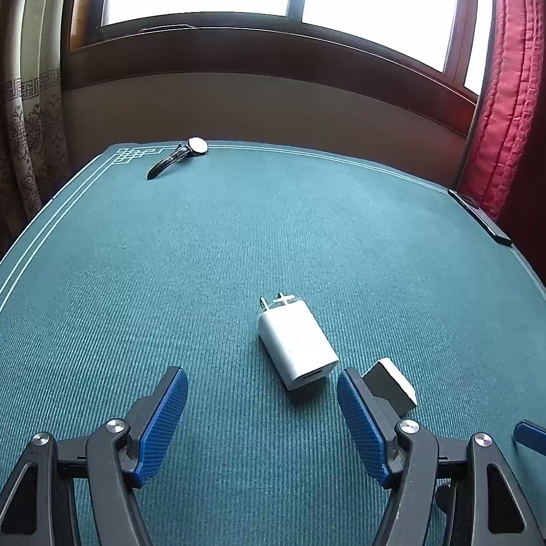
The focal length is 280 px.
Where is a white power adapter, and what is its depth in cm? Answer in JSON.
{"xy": [295, 342], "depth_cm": 14.0}
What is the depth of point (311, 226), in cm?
25.2
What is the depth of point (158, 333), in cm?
15.8
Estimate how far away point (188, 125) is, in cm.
51.3
